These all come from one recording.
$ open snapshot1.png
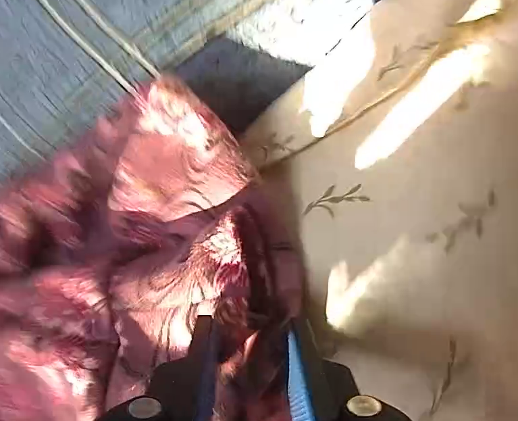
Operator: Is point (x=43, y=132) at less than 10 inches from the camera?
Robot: yes
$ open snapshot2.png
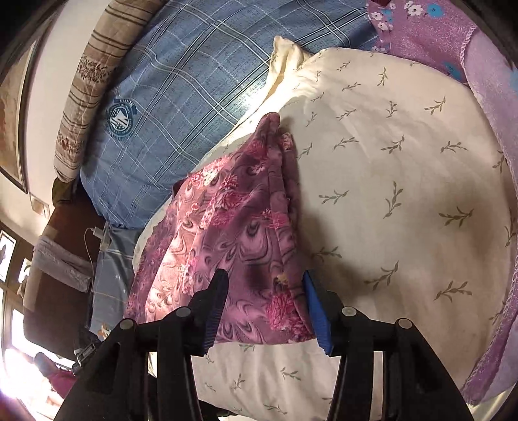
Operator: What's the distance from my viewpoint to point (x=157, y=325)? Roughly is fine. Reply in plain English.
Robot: Around 3 inches.
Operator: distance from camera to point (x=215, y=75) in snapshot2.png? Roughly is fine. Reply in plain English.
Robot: The depth is 13 inches.
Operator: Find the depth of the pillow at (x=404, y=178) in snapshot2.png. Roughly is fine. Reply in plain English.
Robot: Roughly 5 inches.
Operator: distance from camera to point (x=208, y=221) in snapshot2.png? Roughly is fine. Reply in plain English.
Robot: Approximately 7 inches.
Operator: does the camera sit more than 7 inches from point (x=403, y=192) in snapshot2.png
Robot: no
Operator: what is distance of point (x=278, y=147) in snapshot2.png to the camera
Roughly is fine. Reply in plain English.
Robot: It's roughly 8 inches from the lens.
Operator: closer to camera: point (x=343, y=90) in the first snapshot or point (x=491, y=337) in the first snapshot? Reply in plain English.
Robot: Point (x=491, y=337) in the first snapshot is in front.
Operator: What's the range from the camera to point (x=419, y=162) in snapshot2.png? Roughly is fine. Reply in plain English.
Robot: I'd estimate 4 inches.
